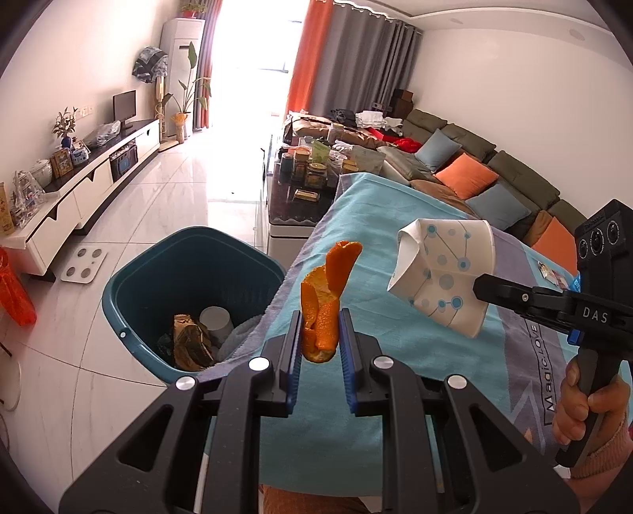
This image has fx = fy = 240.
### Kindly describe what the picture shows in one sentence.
The picture shows a living room in which a black gripper is positioned around a piece of orange peel above a blue cloth, with a second hand-held gripper at the right near a patterned paper cup.

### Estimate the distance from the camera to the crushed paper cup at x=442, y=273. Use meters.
0.192

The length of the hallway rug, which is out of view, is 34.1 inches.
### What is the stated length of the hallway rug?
The stated length of the hallway rug is 34.1 inches.

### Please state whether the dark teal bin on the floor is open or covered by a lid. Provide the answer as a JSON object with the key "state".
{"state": "open"}

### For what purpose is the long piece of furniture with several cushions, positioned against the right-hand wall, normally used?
It is normally used for sitting or reclining.

